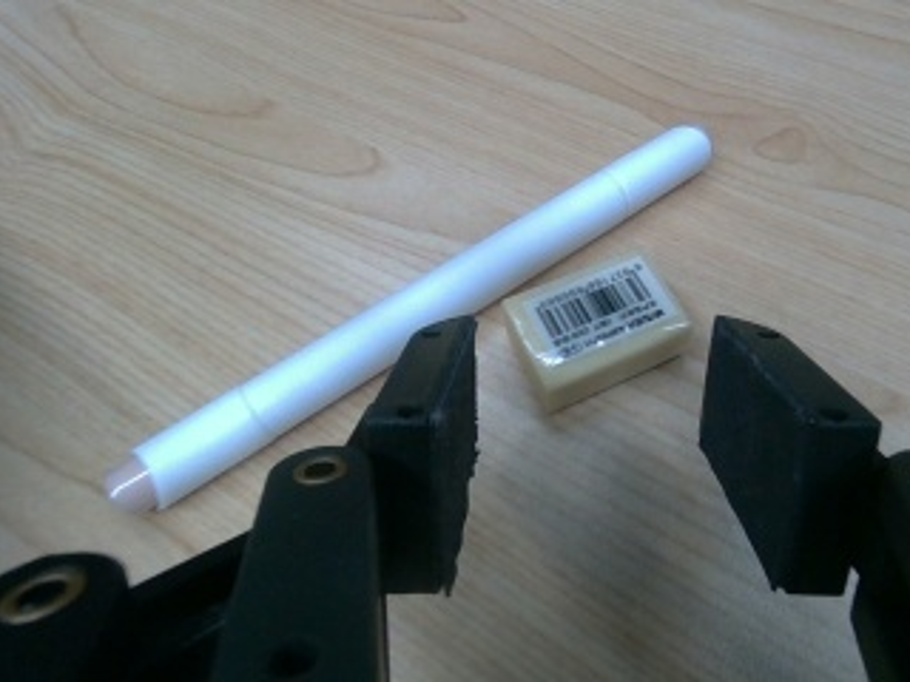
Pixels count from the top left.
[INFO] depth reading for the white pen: 0.118 metres
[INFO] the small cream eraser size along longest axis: 0.033 metres
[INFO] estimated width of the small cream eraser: 0.023 metres
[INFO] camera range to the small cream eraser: 0.121 metres
